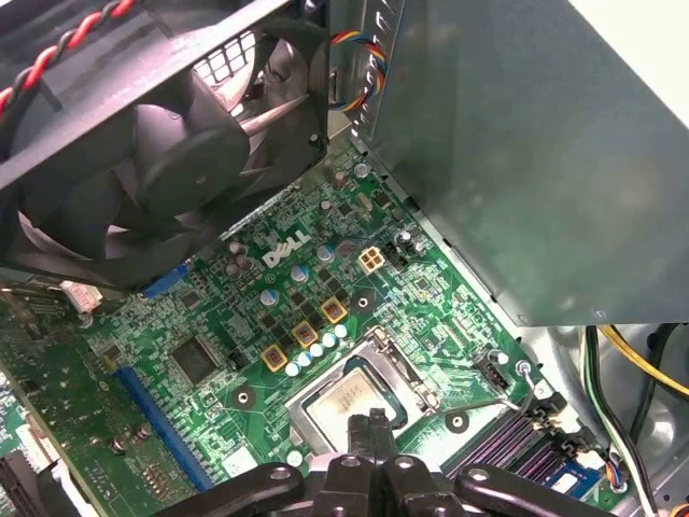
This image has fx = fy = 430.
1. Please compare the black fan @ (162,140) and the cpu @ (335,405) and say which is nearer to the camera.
black fan
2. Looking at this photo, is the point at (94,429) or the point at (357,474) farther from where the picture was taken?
point at (94,429)
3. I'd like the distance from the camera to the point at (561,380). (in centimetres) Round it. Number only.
22
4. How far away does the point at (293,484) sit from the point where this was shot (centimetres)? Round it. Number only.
10
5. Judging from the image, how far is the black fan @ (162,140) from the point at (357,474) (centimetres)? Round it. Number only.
10
